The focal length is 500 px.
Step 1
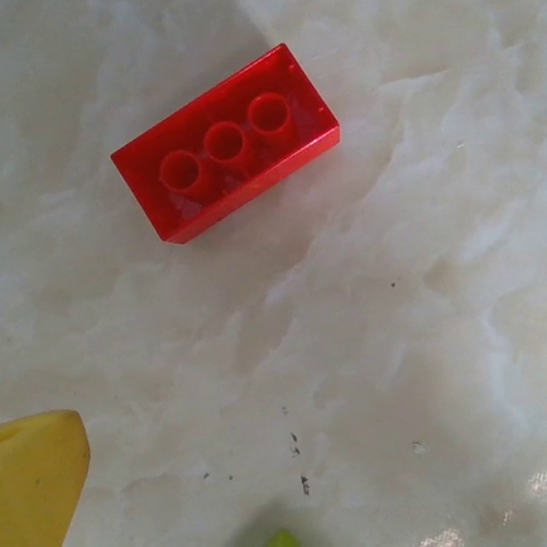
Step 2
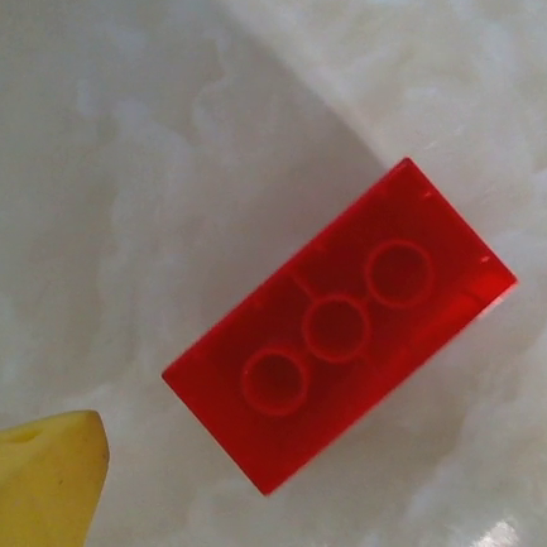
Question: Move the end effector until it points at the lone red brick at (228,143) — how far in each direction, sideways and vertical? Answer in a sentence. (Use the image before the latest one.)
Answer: Along its own axes, the gripper should go toward the lone red brick at (228,143) by 1.2 inches to the left and 1.4 inches up.

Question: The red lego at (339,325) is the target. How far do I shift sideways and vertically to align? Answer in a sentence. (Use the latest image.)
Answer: To aim the arm at the red lego at (339,325), jog it 0.1 inches to the right and 0.7 inches up.

